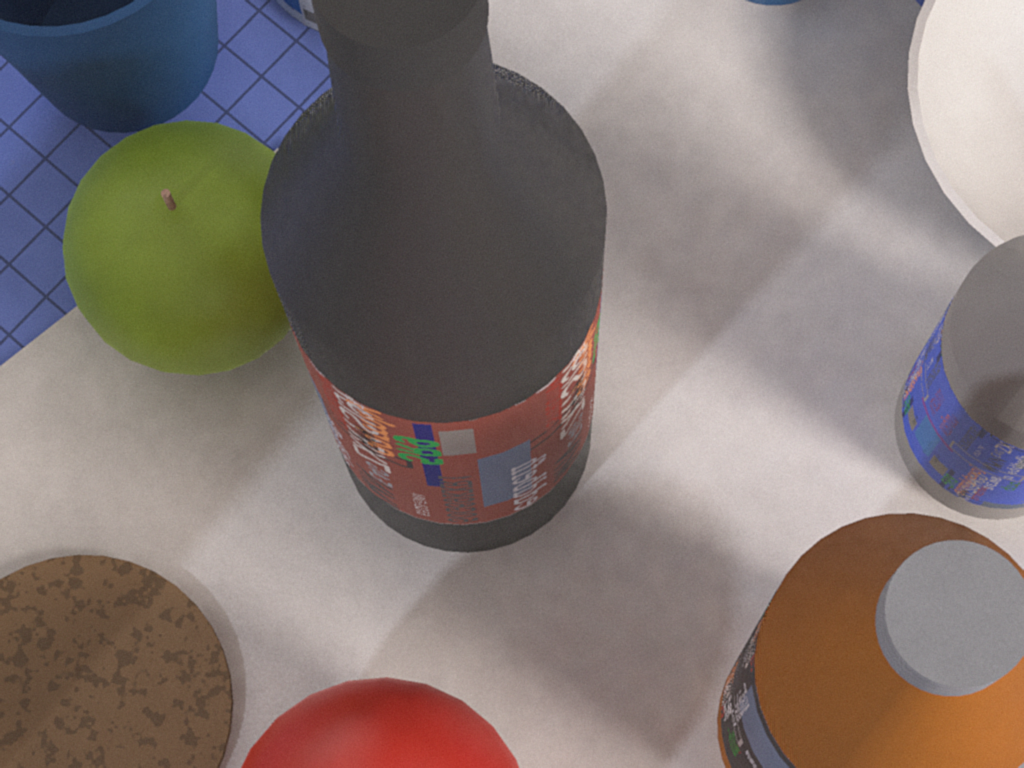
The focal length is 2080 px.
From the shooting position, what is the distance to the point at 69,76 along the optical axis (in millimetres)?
605

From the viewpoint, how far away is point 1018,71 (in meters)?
0.66

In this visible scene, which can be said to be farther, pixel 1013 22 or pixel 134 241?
pixel 1013 22

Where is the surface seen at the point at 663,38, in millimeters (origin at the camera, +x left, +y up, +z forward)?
(-49, 111, 669)

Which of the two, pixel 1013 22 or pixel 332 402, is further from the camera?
pixel 1013 22

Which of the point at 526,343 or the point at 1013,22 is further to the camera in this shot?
the point at 1013,22

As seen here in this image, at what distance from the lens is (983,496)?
599mm

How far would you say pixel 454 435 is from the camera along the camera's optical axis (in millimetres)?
491

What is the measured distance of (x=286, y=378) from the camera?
0.64 m

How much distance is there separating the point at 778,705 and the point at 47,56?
10.92 inches

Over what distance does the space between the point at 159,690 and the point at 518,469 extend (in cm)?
14.3

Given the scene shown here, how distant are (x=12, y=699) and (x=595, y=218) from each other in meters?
0.26

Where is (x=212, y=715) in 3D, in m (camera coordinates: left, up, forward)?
(0.087, -0.097, 0.607)

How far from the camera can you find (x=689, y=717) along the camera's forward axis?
0.61 metres

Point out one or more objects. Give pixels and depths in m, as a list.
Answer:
- bottle (441,272): 0.419 m

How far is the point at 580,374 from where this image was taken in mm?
508

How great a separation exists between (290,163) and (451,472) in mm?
116

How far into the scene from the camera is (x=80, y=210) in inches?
23.38
